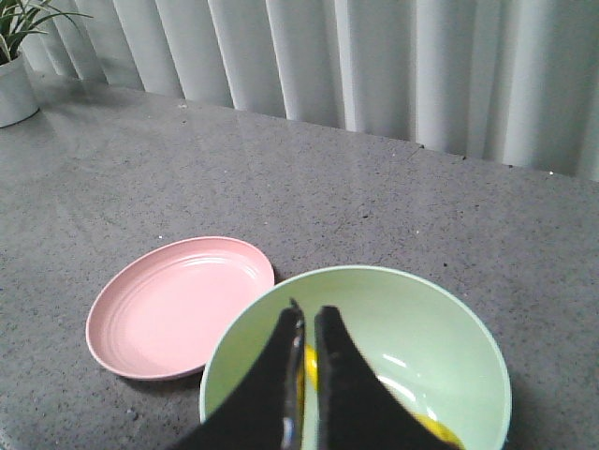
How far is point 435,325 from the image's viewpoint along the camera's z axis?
34.7 centimetres

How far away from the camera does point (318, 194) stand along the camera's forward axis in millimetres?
650

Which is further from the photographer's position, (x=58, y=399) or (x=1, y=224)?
(x=1, y=224)

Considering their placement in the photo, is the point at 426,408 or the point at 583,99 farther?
the point at 583,99

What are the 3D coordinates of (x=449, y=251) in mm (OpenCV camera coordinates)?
(164, 41, 513)

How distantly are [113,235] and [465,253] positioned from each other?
46.6cm

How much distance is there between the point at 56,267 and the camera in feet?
1.986

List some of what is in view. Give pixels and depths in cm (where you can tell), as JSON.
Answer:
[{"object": "potted plant", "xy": [15, 75], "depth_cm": 107.1}, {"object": "plate", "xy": [178, 305], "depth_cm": 50.7}, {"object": "bowl", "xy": [412, 319], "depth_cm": 36.2}, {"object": "banana", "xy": [436, 430]}]

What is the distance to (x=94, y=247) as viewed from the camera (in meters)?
0.629

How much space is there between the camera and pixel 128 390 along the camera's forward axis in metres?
0.431

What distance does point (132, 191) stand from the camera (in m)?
0.742

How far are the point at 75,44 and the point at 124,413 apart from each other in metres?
1.138

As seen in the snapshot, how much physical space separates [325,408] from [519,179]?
0.605 meters

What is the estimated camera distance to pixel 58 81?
53.71 inches

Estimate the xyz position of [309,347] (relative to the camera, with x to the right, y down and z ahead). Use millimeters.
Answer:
(1, 26, 91)

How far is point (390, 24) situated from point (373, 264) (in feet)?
1.152

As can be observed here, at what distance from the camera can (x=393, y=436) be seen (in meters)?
0.064

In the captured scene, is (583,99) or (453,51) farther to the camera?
(453,51)
